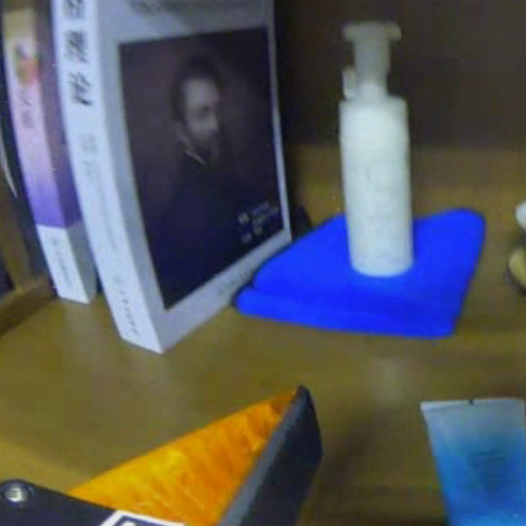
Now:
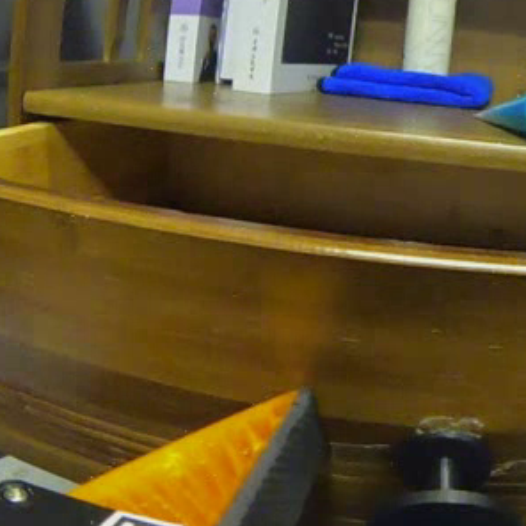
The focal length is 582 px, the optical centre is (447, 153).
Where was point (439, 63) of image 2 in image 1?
[396, 246]
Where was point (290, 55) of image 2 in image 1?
[177, 291]
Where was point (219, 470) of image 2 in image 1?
on the gripper
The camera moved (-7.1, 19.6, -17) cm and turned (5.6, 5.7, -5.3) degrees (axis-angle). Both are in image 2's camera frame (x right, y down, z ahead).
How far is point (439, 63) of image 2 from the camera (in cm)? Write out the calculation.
Same point in image 1: (396, 246)
Lens distortion: too large to triangulate
Depth ≈ 53.2 cm
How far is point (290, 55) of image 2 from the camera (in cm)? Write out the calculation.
Same point in image 1: (177, 291)
Lens distortion: too large to triangulate
Depth ≈ 45.3 cm
